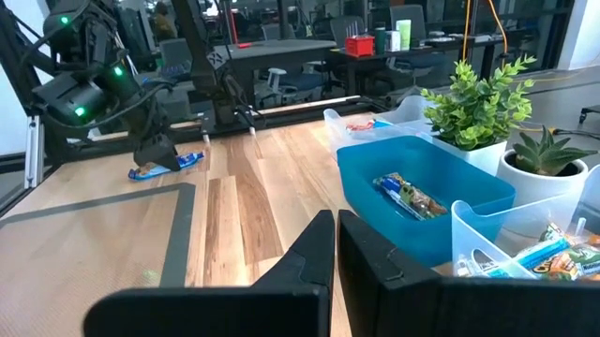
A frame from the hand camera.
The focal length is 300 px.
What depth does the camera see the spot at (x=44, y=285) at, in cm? 32.4 centimetres
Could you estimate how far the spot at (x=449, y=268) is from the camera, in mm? 307 millimetres
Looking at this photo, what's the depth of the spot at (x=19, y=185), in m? 0.564 metres
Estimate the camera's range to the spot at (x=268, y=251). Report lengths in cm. 34.3 centimetres
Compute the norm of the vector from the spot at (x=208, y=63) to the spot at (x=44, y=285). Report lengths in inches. 18.3 inches
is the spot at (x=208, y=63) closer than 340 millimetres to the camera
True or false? false
